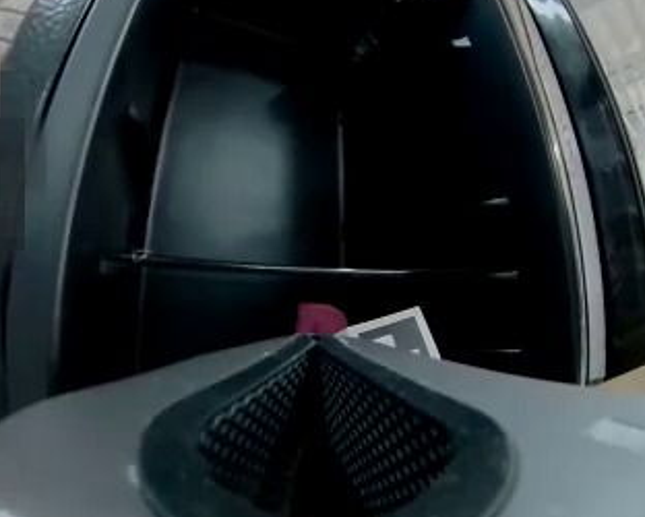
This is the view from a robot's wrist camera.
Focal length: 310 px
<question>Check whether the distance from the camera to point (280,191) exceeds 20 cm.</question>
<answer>Yes.</answer>
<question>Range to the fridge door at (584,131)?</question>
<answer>21.5 cm or so.</answer>
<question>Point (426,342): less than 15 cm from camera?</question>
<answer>No.</answer>
